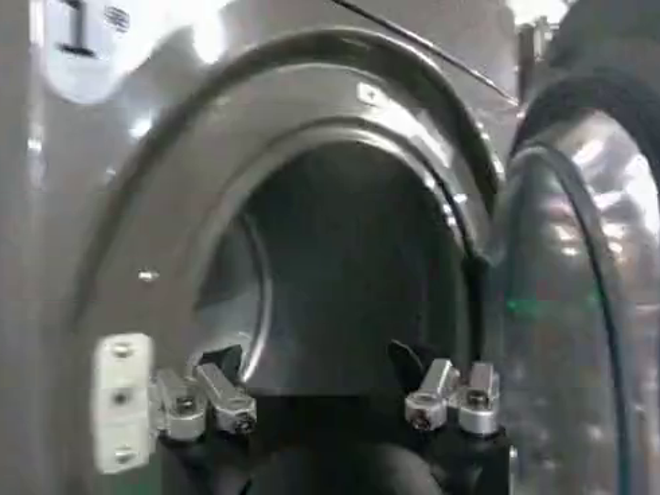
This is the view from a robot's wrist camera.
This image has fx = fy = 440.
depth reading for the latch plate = 10.4 inches
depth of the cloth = Can't see any cloth
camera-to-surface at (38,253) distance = 9.4 inches
